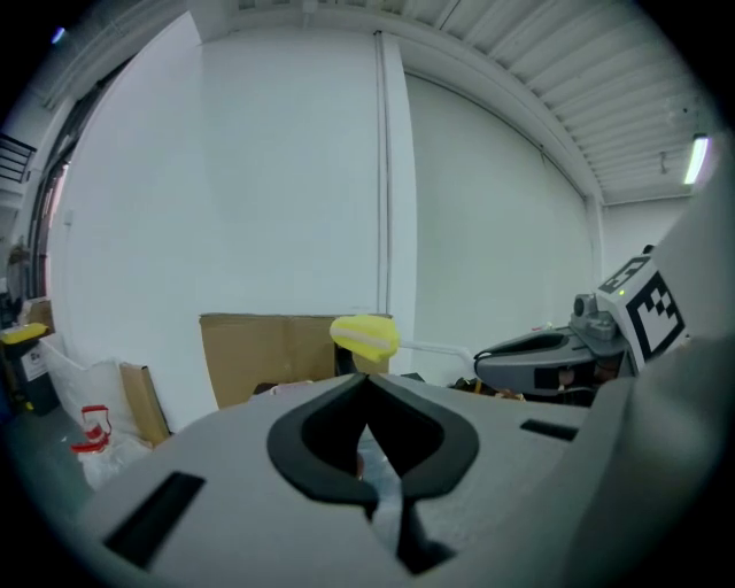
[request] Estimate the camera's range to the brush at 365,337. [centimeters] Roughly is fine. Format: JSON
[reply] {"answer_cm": 20}
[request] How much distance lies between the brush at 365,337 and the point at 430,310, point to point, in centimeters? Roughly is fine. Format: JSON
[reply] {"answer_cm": 69}
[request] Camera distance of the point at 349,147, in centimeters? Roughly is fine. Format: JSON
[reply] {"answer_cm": 51}
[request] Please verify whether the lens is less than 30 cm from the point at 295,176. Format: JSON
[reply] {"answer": false}
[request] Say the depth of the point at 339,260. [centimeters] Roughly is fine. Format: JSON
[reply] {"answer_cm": 53}
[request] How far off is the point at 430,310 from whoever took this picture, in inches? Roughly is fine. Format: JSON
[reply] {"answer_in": 32}
